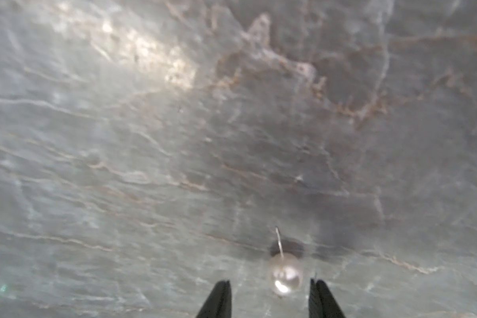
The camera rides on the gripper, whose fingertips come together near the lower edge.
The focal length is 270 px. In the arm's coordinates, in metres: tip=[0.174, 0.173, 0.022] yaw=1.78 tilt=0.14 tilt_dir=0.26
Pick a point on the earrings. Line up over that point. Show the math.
Earrings: pixel (285, 273)
Spot straight below the gripper: (268, 265)
Error right in the image ≈ 0.006 m
Error up in the image ≈ 0.000 m
Image right, in the arm's axes = (cos(yaw), sin(yaw)) = (cos(1.78), sin(1.78)) = (-0.208, 0.978)
Image up, in the arm's axes = (-sin(yaw), cos(yaw)) = (-0.978, -0.208)
Move = error right × image right + error up × image up = 0.006 × (-0.208, 0.978) + 0.000 × (-0.978, -0.208) = (-0.001, 0.006) m
Target = tip + move = (0.174, 0.173) + (-0.001, 0.006) = (0.173, 0.179) m
Distance to move = √((-0.001)² + 0.006²) = 0.006 m
Already lined up (within 0.02 m)? 0.006 < 0.02, so yes
